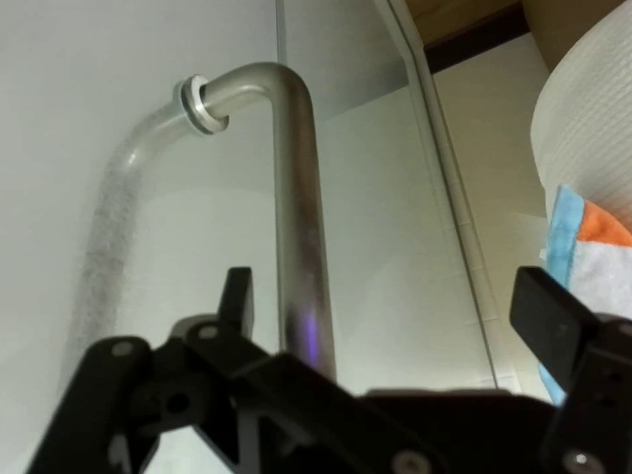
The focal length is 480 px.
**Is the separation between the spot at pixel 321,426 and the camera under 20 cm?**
Yes

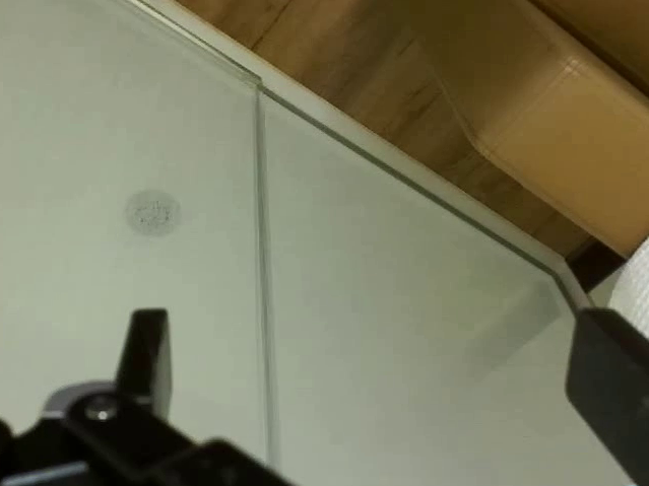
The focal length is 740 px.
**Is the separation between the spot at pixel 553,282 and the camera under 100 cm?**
No

